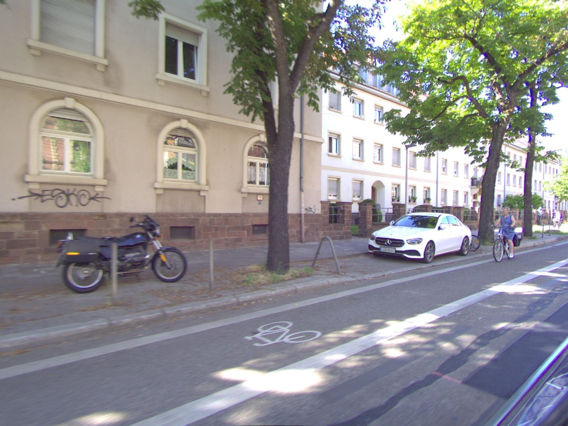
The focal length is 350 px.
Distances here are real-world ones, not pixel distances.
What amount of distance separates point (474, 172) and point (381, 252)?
116 ft

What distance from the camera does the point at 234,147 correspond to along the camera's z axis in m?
11.7

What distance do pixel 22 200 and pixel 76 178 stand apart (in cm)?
122

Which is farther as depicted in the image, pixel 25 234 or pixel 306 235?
pixel 306 235

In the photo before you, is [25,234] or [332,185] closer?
[25,234]

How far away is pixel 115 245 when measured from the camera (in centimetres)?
506

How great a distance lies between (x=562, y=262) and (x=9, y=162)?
14867 mm

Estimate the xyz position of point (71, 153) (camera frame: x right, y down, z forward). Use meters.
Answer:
(-5.48, -1.47, 8.93)

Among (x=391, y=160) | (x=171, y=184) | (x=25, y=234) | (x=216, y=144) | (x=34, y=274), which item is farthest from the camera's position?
(x=391, y=160)

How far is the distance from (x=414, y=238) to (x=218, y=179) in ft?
20.4

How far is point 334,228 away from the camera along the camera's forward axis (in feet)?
49.7

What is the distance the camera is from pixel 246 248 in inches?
456

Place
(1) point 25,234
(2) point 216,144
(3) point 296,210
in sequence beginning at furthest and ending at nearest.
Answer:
(3) point 296,210 → (2) point 216,144 → (1) point 25,234

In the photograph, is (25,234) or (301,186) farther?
(301,186)

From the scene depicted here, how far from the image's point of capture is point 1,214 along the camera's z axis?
24.9 feet

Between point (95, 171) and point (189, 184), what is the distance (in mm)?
2598

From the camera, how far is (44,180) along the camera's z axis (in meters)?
8.09

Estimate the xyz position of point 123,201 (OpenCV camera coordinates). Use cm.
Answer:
(-433, -31, 936)

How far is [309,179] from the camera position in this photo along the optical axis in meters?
14.1

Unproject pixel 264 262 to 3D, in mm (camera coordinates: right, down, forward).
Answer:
(-451, 1117, 8190)

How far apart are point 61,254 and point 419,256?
8808mm

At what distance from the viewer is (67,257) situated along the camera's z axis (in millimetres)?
5381

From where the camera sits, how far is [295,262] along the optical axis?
955 cm
